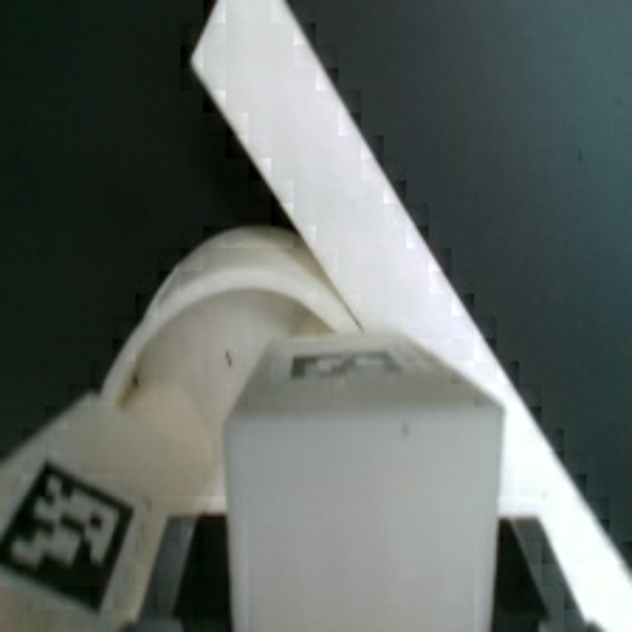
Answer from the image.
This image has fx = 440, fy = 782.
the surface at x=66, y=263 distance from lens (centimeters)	14.3
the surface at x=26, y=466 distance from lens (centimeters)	9.6
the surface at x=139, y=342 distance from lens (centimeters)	11.8
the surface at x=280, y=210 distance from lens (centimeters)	14.2
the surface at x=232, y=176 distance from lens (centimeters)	14.0
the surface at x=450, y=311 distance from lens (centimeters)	11.8
